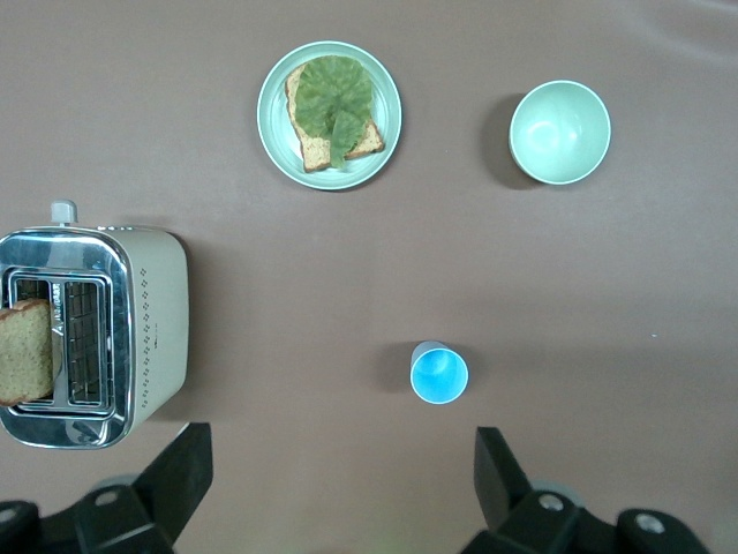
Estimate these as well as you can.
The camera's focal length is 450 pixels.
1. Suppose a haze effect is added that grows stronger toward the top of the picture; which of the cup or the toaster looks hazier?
the toaster
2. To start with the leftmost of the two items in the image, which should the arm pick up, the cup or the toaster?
the toaster
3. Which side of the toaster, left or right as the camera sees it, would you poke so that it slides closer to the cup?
left
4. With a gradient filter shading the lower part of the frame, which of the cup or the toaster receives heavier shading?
the cup
